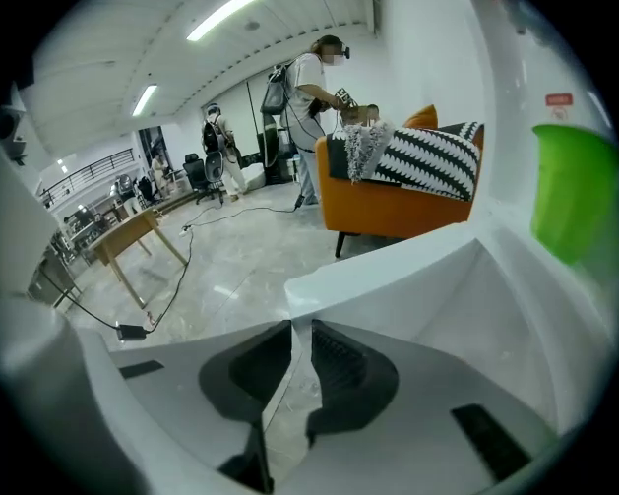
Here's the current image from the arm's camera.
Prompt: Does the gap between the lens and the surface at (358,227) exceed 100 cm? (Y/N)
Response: N

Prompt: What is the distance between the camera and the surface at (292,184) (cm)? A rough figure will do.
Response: Depth: 267 cm.

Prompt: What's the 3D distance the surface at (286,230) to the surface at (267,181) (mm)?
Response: My estimate is 2383 mm.

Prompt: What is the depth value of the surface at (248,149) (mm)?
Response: 3156 mm.

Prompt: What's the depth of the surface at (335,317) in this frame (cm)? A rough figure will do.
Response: About 10 cm from the camera.

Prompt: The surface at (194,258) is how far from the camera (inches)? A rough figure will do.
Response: The depth is 36 in.

